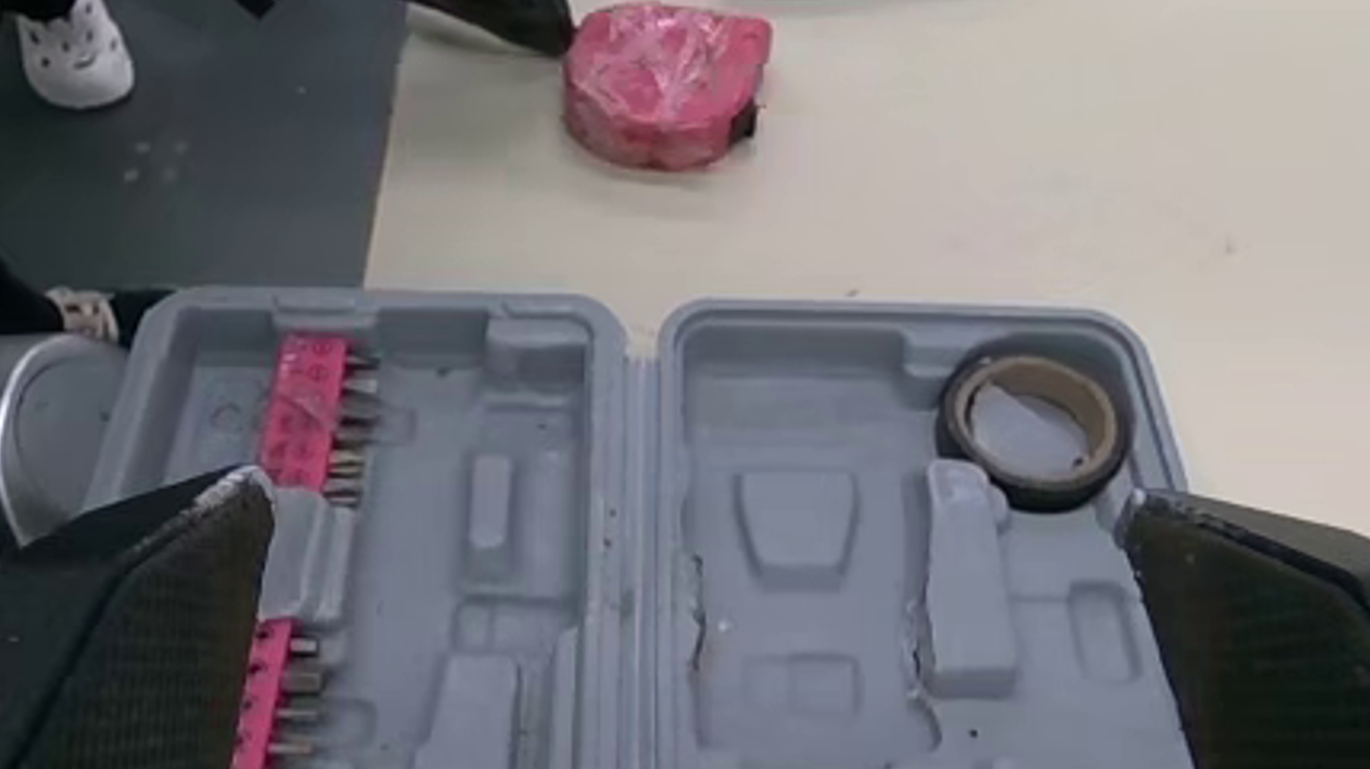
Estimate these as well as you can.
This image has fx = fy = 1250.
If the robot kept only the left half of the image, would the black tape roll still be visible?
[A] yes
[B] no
B

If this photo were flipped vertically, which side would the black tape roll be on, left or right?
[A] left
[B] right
B

